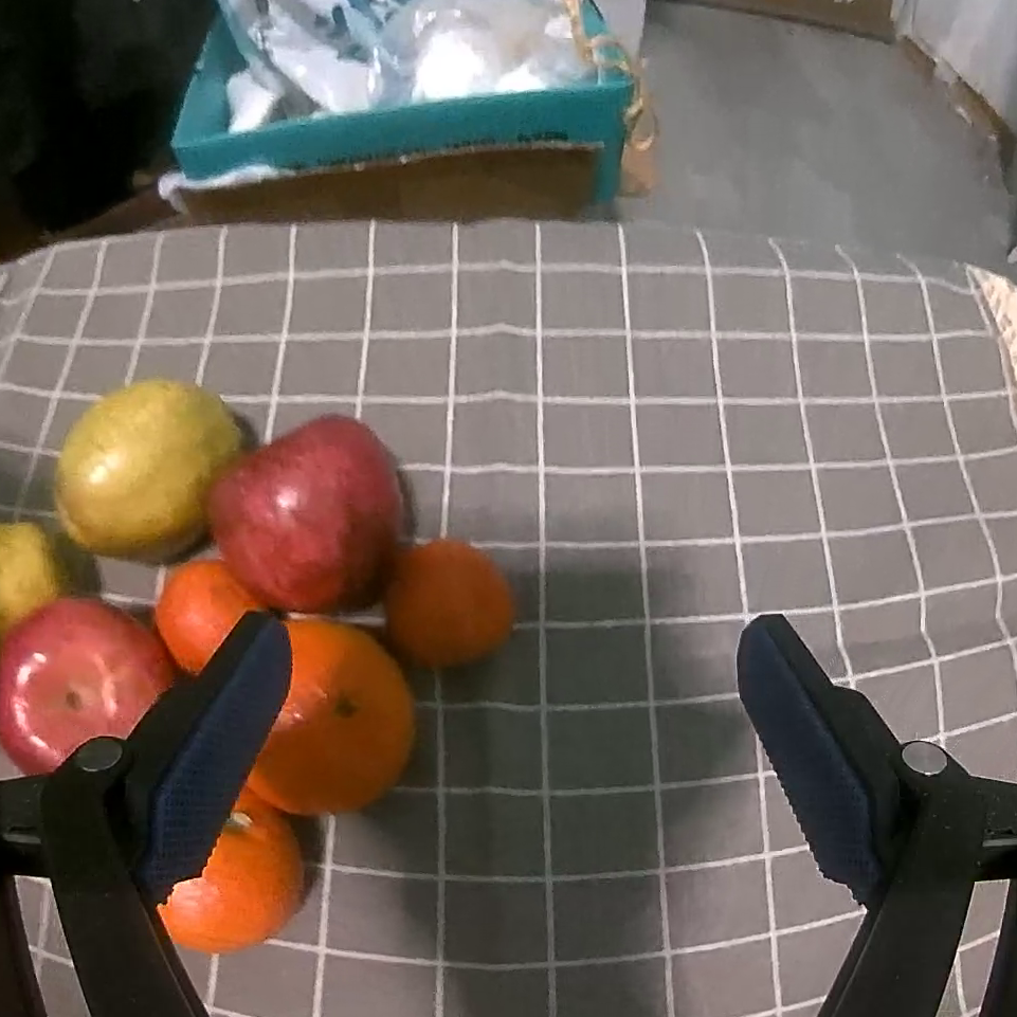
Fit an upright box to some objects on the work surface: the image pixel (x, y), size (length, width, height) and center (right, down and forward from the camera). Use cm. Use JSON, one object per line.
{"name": "red apple", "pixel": [310, 520], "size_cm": [6.4, 5.1, 6.8], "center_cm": [-6.3, 1.3, 22.5]}

